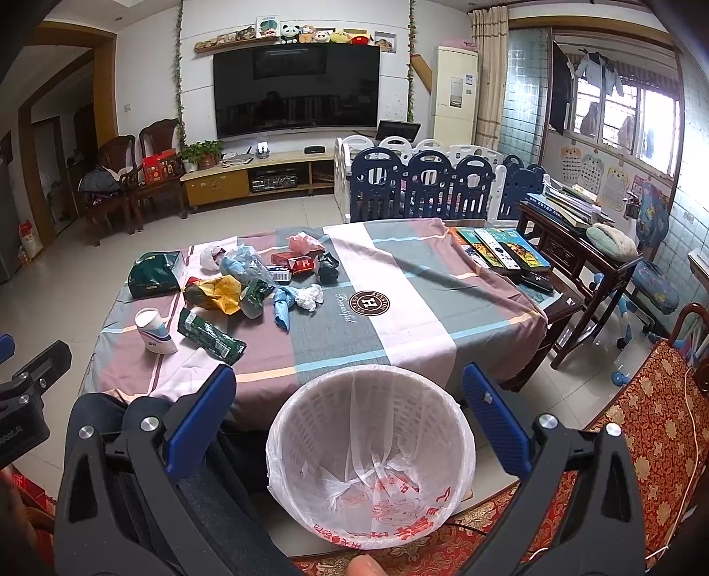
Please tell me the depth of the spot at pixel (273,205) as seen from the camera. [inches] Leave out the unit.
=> 93.1
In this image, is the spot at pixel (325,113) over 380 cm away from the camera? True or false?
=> False
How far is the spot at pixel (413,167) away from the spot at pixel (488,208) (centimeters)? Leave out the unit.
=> 77.9
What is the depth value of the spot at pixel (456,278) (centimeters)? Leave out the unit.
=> 60.6
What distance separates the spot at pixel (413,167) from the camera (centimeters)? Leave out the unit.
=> 168.0
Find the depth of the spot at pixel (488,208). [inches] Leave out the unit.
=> 77.8
